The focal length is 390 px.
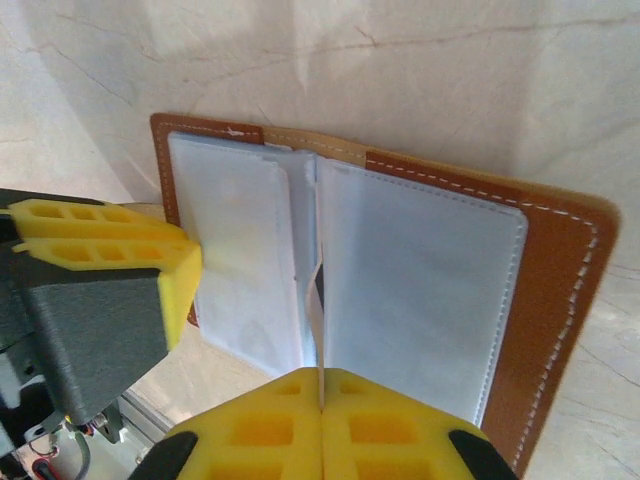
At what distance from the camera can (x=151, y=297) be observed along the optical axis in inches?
4.98

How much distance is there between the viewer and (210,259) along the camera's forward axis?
15.9cm

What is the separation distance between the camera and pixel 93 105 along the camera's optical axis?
0.601ft

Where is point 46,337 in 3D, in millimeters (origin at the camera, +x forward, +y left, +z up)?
(108, 75, -27)

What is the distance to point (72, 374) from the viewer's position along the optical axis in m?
0.117

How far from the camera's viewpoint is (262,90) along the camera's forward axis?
5.01 inches

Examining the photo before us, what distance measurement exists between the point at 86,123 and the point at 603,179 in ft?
0.692

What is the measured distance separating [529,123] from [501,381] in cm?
6.6

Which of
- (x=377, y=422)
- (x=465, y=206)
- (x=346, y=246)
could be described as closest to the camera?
(x=377, y=422)

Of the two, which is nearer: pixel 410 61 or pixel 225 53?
pixel 410 61

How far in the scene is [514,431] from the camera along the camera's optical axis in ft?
0.360

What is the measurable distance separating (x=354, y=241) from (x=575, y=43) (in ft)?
0.224

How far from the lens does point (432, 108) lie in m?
0.100

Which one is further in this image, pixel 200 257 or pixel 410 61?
pixel 200 257

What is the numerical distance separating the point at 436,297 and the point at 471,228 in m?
0.023

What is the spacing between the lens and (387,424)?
71mm

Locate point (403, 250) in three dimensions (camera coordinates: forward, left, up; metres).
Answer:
(0.106, -0.024, -0.002)
